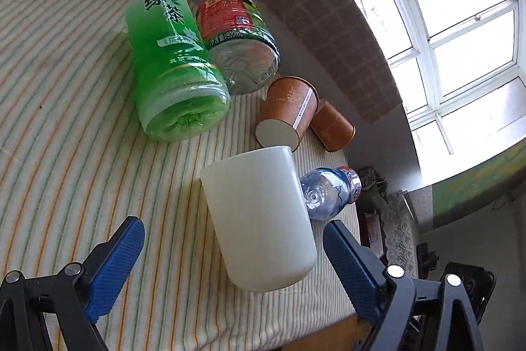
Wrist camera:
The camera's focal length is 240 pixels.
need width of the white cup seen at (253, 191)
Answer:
6.4 cm.
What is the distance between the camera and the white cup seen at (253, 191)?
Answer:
14.6 cm.
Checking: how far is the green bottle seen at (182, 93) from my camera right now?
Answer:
13.2 cm.
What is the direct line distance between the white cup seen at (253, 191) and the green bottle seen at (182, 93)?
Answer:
7.3 cm.
